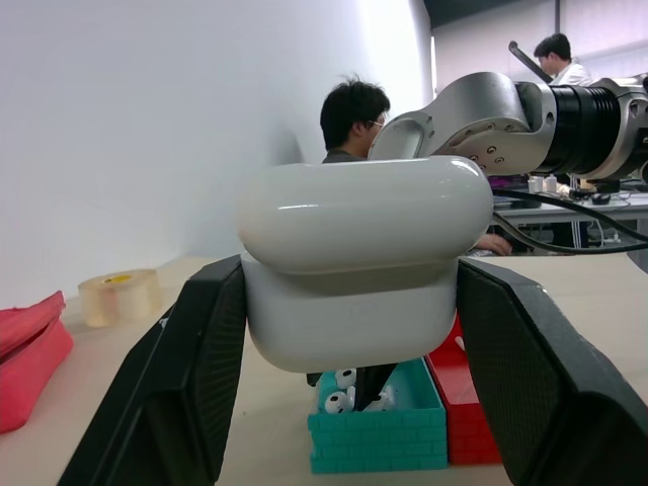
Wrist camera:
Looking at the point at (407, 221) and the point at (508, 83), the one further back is the point at (508, 83).
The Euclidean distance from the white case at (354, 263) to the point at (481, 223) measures 2.7 centimetres.
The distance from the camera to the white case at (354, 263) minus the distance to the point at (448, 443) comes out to -13.4 centimetres.
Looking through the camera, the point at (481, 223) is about 8.1 centimetres away.
